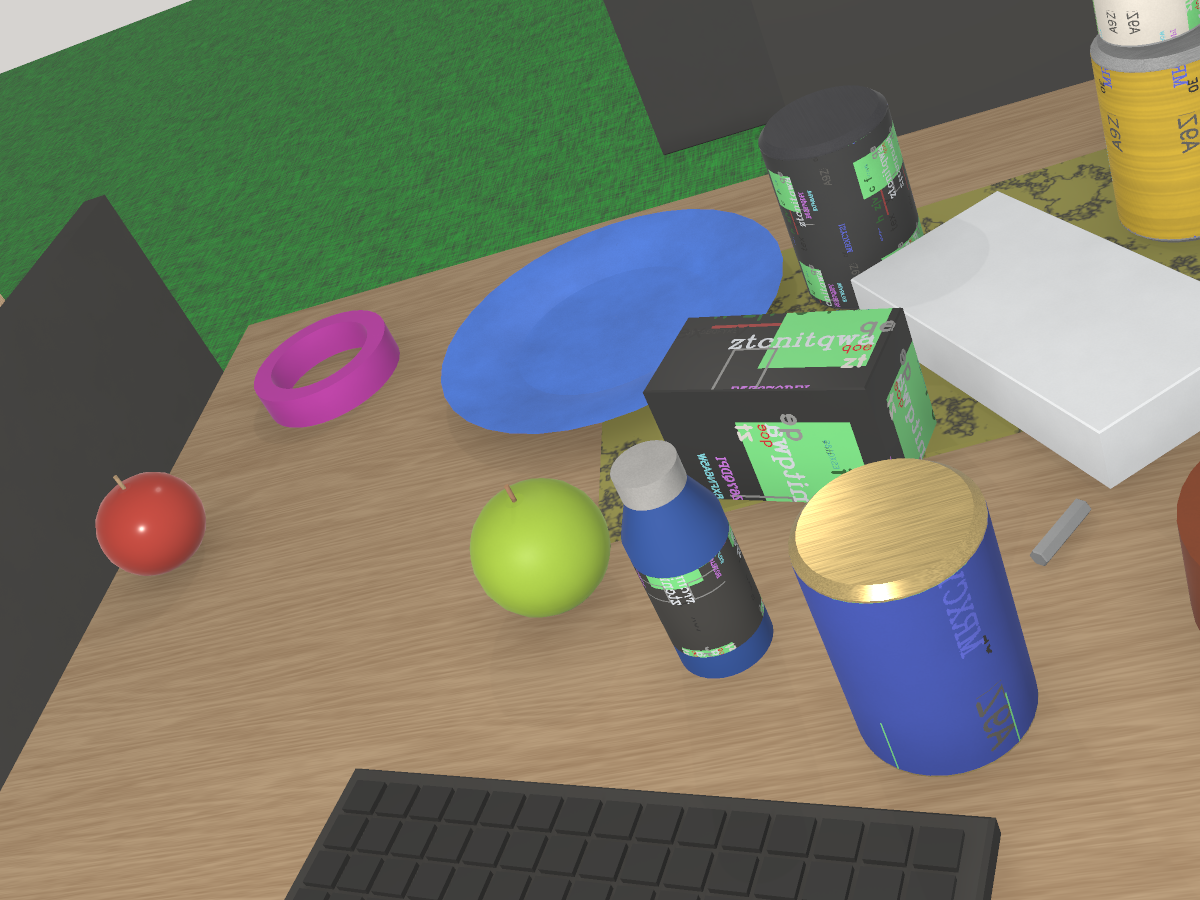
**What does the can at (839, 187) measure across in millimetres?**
About 72 mm

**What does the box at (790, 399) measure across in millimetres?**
About 95 mm

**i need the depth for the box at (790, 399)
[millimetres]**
About 639 mm

